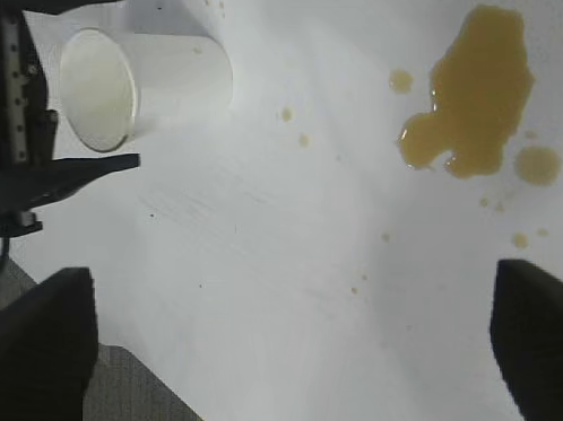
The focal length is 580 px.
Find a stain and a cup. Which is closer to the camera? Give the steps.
Stain: pixel (481, 80), depth ≈ 25.1 cm
Cup: pixel (127, 85), depth ≈ 29.3 cm
Compare the depths: 25.1 < 29.3
Closer: stain
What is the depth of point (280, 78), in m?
0.326
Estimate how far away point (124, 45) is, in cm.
28.9
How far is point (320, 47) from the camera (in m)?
0.304
